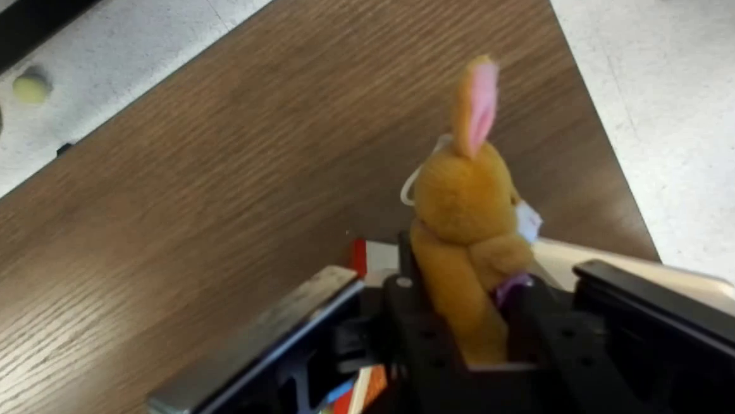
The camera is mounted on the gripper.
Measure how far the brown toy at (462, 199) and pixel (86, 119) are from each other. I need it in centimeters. 99.9
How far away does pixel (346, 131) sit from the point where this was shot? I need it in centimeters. 24.8
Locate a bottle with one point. not in this picture
